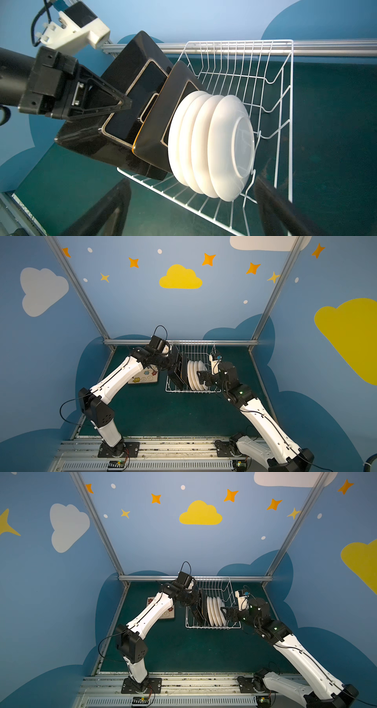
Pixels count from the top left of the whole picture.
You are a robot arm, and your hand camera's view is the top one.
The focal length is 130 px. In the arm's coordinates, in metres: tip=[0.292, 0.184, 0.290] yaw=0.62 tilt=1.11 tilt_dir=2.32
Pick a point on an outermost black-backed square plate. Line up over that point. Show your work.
Outermost black-backed square plate: at (130, 57)
Spot straight below the gripper: (213, 198)
Error right in the picture ≈ -0.099 m
Error up in the picture ≈ 0.180 m
Picture right, in the arm's axes = (cos(yaw), sin(yaw)) = (cos(0.62), sin(0.62)) = (0.814, 0.581)
Picture up, in the arm's axes = (-sin(yaw), cos(yaw)) = (-0.581, 0.814)
Move = error right × picture right + error up × picture up = -0.099 × (0.814, 0.581) + 0.180 × (-0.581, 0.814) = (-0.185, 0.089) m
Goal = tip + move = (0.292, 0.184) + (-0.185, 0.089) = (0.107, 0.273) m
Length of the move = √((-0.185)² + 0.089²) = 0.205 m
Lined up already (within 0.02 m)? 0.205 ≥ 0.02, so no
